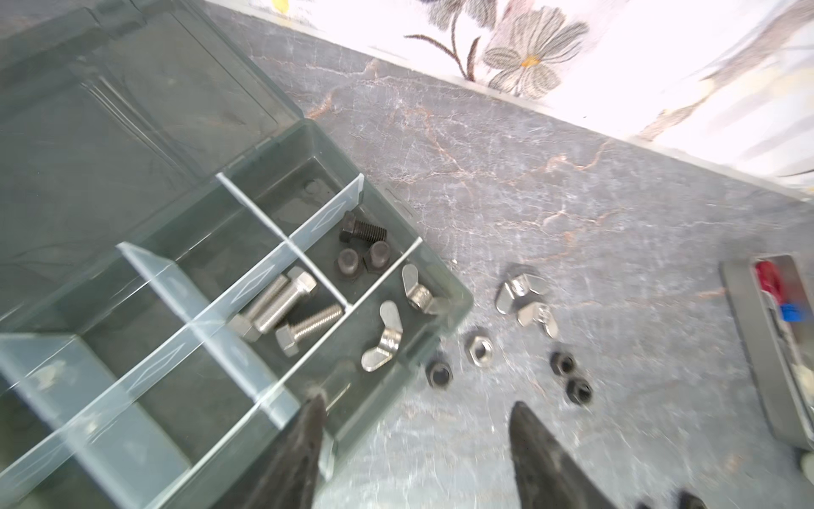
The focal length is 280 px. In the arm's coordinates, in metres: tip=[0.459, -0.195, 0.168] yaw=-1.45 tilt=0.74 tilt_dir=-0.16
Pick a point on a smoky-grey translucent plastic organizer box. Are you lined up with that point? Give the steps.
Smoky-grey translucent plastic organizer box: pixel (198, 268)
Where the gripper would land if it went straight down: (369, 362)
Offset right in the image ≈ -0.137 m
Offset up in the image ≈ 0.071 m
Image right, in the arm's axes = (cos(yaw), sin(yaw)) = (cos(-1.45), sin(-1.45)) = (0.121, -0.993)
Image up, in the arm's axes = (-sin(yaw), cos(yaw)) = (0.993, 0.121)
Move = offset right * image right + offset up * image up = -0.137 * (0.121, -0.993) + 0.071 * (0.993, 0.121) = (0.054, 0.145) m
New position = tip + move = (0.459, -0.195) + (0.054, 0.145) = (0.513, -0.050) m
Distance to move = sqrt(0.054^2 + 0.145^2) = 0.155 m
Lined up (within 0.02 m)? 0.155 >= 0.02, so no
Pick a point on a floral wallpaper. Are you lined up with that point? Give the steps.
Floral wallpaper: pixel (660, 66)
Where the gripper would land if it went straight down: (369, 362)
Offset right in the image ≈ 0.314 m
Offset up in the image ≈ 0.293 m
Image right, in the arm's axes = (cos(yaw), sin(yaw)) = (cos(-1.45), sin(-1.45)) = (0.121, -0.993)
Image up, in the arm's axes = (-sin(yaw), cos(yaw)) = (0.993, 0.121)
Move = offset right * image right + offset up * image up = 0.314 * (0.121, -0.993) + 0.293 * (0.993, 0.121) = (0.329, -0.276) m
New position = tip + move = (0.459, -0.195) + (0.329, -0.276) = (0.788, -0.471) m
Distance to move = sqrt(0.329^2 + (-0.276)^2) = 0.429 m
Lined up (within 0.02 m)? 0.429 >= 0.02, so no
